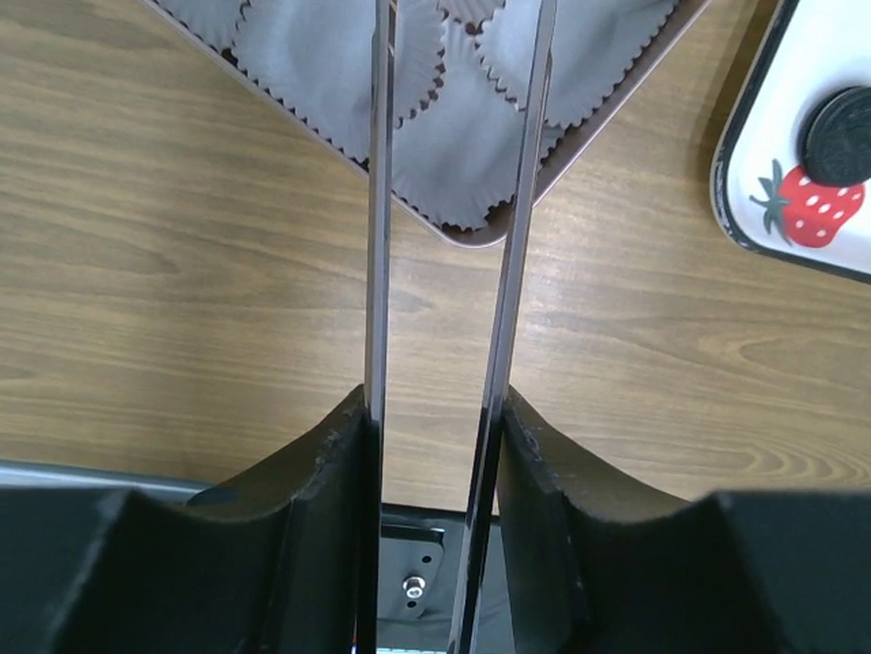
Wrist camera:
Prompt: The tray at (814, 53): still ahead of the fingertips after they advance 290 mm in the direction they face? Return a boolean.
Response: false

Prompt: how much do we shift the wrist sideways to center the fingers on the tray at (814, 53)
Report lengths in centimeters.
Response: right 17.5 cm

